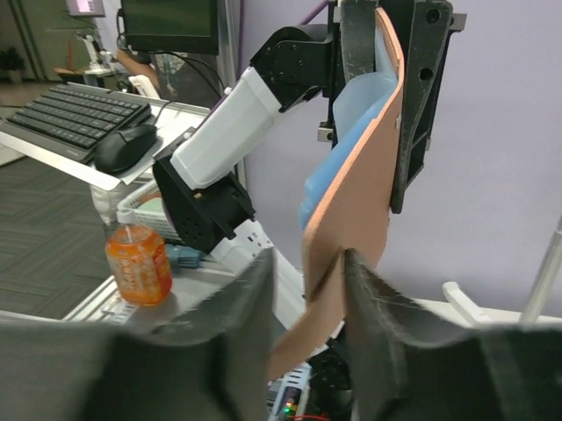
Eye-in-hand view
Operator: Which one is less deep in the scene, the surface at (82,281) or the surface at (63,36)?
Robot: surface at (82,281)
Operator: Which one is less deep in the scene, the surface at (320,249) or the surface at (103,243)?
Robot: surface at (320,249)
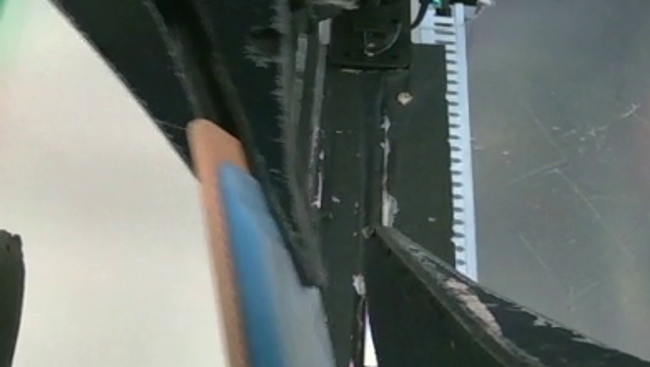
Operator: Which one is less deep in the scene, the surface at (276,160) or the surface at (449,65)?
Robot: surface at (276,160)
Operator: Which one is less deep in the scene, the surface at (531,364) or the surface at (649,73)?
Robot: surface at (531,364)
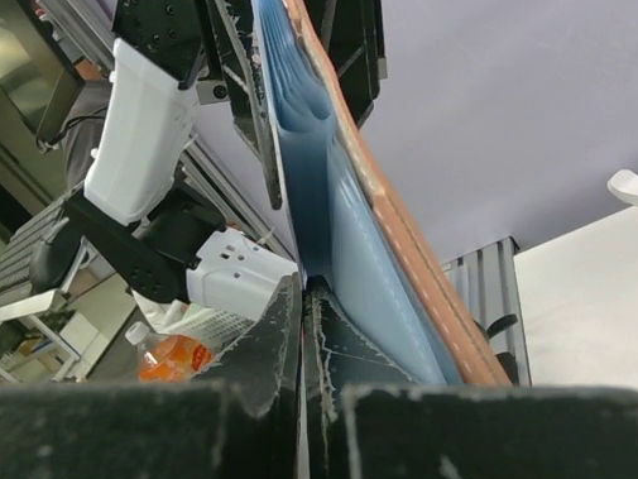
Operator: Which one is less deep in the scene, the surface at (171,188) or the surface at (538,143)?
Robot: surface at (171,188)
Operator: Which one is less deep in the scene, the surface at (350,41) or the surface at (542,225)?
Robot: surface at (350,41)
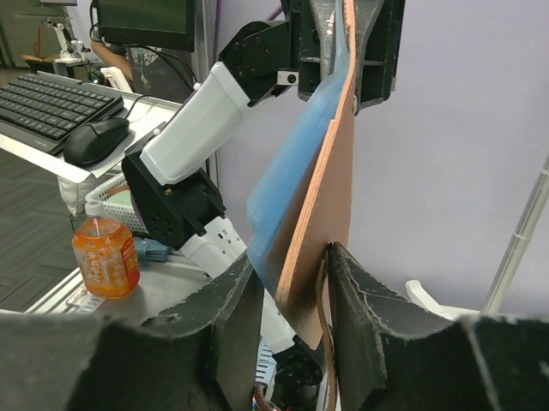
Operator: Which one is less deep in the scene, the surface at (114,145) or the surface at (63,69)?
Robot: surface at (114,145)
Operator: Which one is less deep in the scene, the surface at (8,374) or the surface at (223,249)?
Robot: surface at (8,374)
